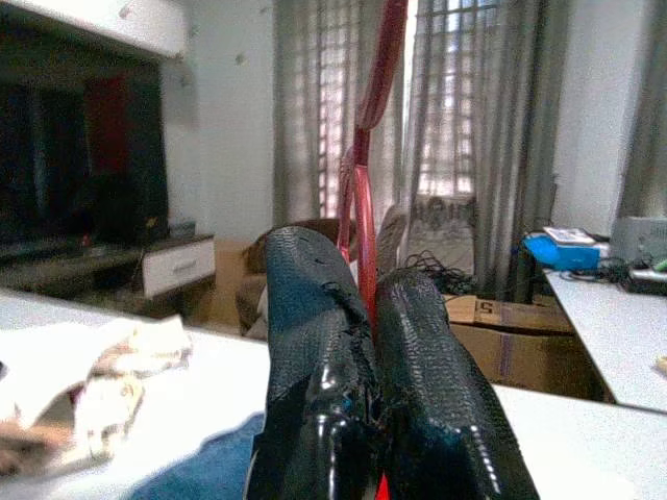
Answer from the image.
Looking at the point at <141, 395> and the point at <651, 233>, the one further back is the point at <651, 233>.
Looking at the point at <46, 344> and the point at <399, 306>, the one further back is the point at <46, 344>.
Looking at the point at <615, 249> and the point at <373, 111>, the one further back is the point at <615, 249>.
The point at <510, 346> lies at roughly 1172 millimetres from the camera.
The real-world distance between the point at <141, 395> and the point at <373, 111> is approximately 585 millimetres.
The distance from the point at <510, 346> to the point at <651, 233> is 477 millimetres.
